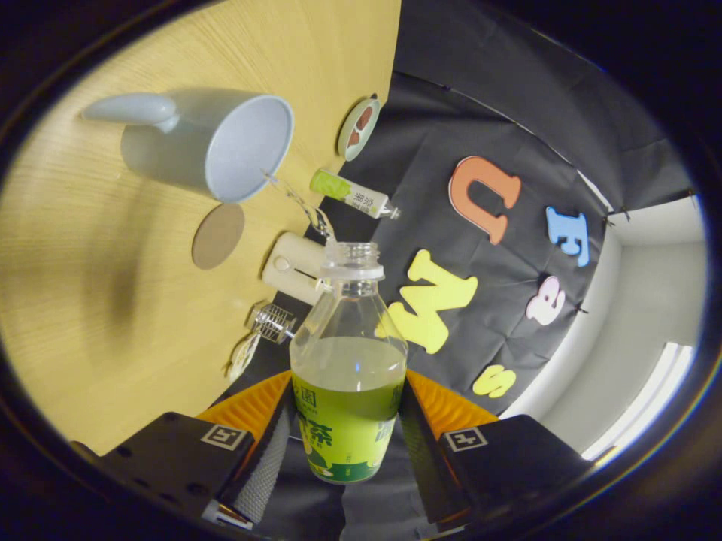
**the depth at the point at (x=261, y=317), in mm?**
about 588 millimeters

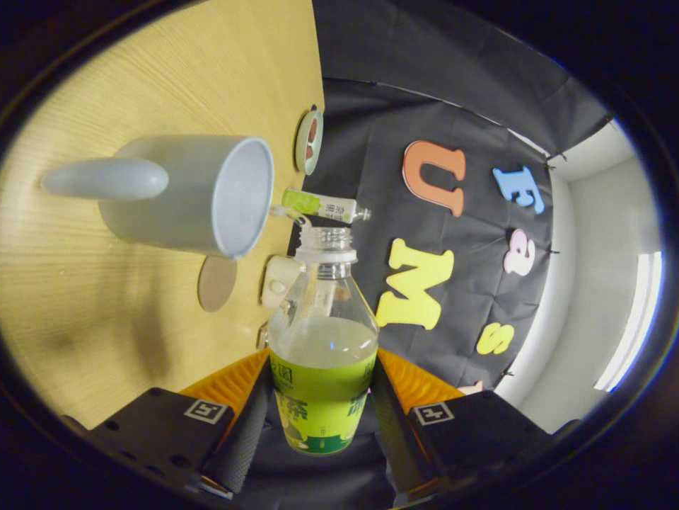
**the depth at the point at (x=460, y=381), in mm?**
about 864 millimeters

